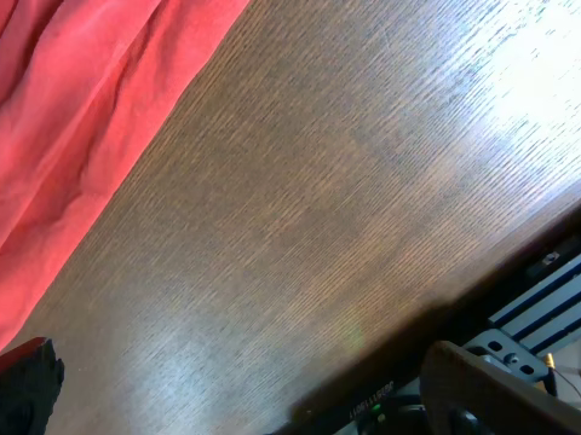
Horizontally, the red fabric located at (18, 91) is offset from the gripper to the left.
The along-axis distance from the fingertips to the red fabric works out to twelve centimetres.
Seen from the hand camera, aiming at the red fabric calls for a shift up.
